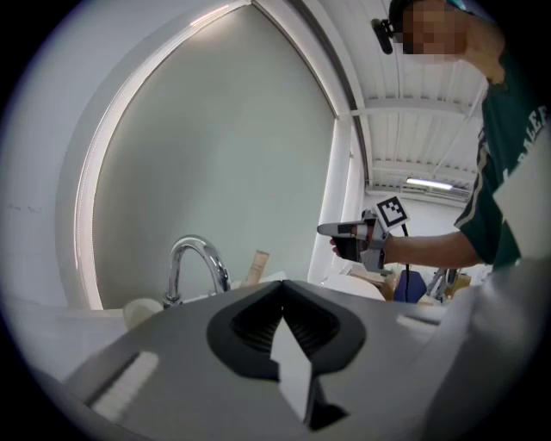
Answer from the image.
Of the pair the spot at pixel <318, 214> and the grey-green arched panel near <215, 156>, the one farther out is the spot at pixel <318, 214>.
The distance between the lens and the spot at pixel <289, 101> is 0.69m.
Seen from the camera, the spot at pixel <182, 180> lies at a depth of 0.35m.
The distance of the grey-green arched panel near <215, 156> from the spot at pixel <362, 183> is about 3.42m.
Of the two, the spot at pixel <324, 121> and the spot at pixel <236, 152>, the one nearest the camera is the spot at pixel <236, 152>.
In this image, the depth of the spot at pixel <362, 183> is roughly 2.82m.
